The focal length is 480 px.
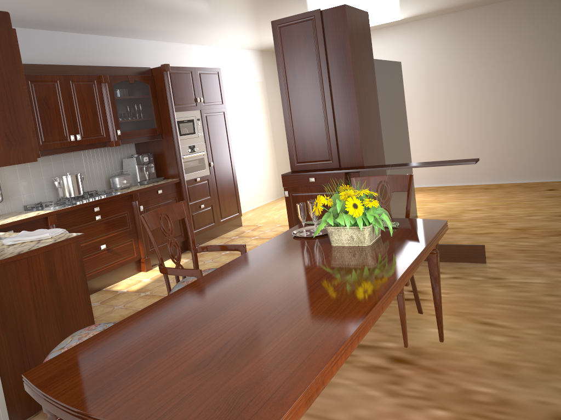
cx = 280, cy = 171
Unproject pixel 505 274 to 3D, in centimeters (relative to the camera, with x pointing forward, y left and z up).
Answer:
(347, -161, -74)

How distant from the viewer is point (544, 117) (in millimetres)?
6426

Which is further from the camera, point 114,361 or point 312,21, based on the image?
point 312,21

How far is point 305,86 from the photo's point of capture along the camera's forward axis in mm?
4373

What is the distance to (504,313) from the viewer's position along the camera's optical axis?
9.40 feet

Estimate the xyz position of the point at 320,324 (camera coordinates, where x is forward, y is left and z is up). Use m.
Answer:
(1.28, -0.11, -0.41)

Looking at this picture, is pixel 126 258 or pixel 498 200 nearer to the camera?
pixel 126 258

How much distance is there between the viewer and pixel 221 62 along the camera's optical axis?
7.00 m

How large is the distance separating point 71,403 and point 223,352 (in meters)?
0.35

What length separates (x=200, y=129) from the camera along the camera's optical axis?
5637 mm

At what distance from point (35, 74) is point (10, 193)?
3.54ft

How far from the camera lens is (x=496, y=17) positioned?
21.4 ft

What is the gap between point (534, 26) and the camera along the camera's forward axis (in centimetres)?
631

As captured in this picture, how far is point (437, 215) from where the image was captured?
17.9ft

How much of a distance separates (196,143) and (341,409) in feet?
12.7

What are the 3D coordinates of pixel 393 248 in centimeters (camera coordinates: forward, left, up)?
(187, -43, -30)

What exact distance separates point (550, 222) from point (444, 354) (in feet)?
9.00

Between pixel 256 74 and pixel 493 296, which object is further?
pixel 256 74

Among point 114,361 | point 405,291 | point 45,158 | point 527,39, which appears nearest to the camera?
point 114,361

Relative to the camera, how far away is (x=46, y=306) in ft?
8.35

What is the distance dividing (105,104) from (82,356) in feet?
12.2

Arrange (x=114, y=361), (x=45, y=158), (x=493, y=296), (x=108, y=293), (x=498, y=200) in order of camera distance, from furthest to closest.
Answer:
(x=498, y=200) > (x=45, y=158) > (x=108, y=293) > (x=493, y=296) > (x=114, y=361)

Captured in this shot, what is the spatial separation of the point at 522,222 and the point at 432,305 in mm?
2144
